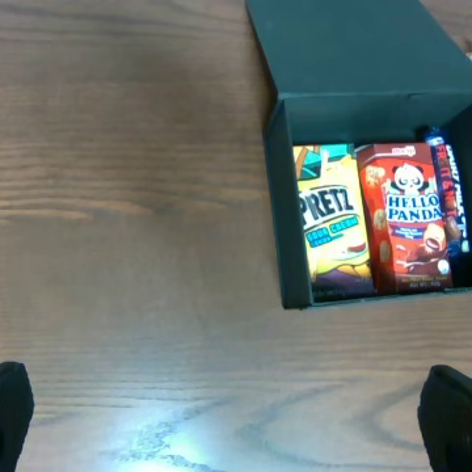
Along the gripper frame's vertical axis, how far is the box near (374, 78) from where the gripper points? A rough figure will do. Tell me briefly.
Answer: You'd move 3 cm up.
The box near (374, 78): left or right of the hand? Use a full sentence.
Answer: The side of the gripper that the box near (374, 78) is on is the right.
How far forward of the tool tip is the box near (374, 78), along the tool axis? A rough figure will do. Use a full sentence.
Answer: The axial distance from the jaws to the box near (374, 78) is 34 cm.
